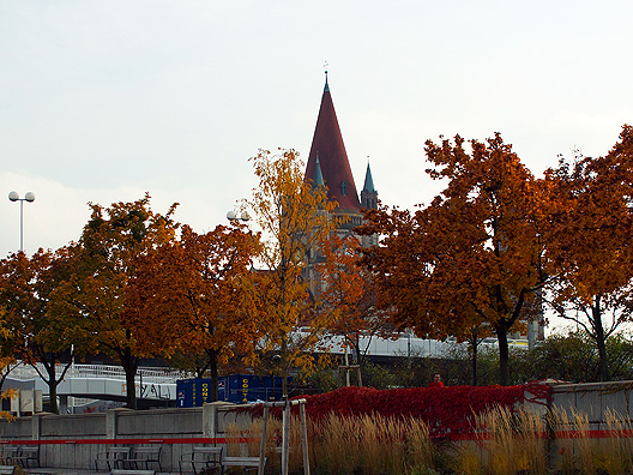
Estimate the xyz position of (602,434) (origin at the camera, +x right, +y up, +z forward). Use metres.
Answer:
(4.46, -3.09, 18.35)

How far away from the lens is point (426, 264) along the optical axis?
3073 centimetres

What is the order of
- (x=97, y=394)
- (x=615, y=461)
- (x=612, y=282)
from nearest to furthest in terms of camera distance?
(x=615, y=461) → (x=612, y=282) → (x=97, y=394)

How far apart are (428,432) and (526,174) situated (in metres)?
12.2

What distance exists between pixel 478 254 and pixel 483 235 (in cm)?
56

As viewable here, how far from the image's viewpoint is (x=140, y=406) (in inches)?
2226

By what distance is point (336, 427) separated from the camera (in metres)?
21.8

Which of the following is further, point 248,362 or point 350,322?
point 350,322

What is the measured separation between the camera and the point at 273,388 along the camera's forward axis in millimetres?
41386

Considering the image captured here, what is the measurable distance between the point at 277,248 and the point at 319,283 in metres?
20.9

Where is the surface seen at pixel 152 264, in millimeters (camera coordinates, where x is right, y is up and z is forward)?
(-5314, -877, 37000)

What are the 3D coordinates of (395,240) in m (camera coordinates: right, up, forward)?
(2.09, -0.08, 30.95)

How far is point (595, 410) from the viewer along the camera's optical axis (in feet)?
63.1

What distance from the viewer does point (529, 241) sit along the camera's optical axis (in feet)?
96.4

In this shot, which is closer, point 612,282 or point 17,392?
point 612,282

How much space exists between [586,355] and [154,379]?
35798 millimetres

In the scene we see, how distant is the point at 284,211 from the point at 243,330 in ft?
13.8

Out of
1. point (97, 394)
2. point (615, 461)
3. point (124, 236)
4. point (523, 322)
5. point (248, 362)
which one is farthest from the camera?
point (97, 394)

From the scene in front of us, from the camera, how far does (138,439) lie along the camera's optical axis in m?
31.9

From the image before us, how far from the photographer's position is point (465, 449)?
19612 millimetres

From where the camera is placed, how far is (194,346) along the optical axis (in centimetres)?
3515

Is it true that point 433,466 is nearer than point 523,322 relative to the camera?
Yes

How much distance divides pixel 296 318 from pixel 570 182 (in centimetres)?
1036
